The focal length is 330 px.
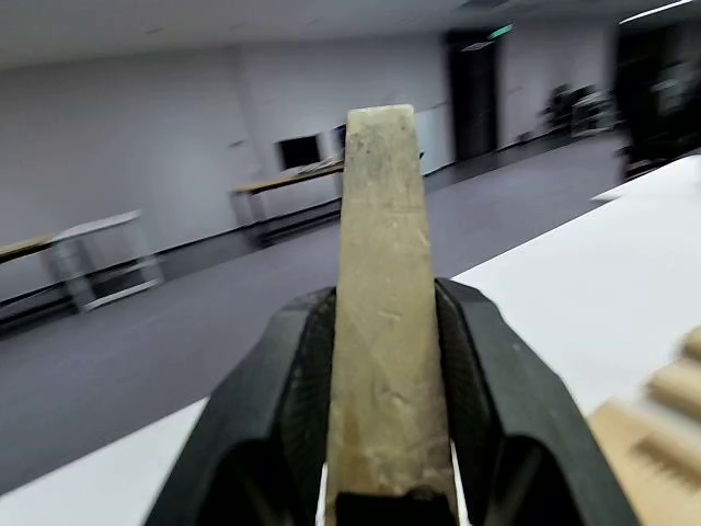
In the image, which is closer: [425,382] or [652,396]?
[425,382]

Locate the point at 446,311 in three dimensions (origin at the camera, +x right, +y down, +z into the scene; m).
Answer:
(0.019, 0.007, 0.077)

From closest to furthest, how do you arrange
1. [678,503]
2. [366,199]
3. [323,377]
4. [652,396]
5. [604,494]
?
[604,494], [323,377], [366,199], [678,503], [652,396]

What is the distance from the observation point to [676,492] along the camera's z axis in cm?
19.7

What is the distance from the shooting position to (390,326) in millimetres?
80

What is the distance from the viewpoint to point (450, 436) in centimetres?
6.9

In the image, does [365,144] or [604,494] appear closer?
[604,494]

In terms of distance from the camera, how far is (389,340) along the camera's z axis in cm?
7.9

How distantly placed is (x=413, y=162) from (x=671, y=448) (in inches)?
10.36

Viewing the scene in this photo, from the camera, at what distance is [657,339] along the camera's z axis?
1.140ft

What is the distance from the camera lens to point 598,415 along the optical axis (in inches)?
9.76

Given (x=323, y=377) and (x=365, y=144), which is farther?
(x=365, y=144)

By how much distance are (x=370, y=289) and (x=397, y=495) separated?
45 mm

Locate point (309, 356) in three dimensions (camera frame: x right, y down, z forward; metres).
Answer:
(-0.010, 0.015, 0.066)

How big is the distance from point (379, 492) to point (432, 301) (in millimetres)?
43

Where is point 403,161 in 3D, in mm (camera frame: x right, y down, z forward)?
(13, -39, 107)

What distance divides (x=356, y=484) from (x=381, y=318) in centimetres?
3.6

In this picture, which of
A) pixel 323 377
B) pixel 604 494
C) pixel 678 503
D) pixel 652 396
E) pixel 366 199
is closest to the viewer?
pixel 604 494

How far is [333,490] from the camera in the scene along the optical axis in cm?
6.7

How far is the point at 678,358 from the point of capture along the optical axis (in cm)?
31.7

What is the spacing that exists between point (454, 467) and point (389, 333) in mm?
30

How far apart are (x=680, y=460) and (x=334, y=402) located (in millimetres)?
265

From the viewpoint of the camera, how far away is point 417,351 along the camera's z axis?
3.03 inches
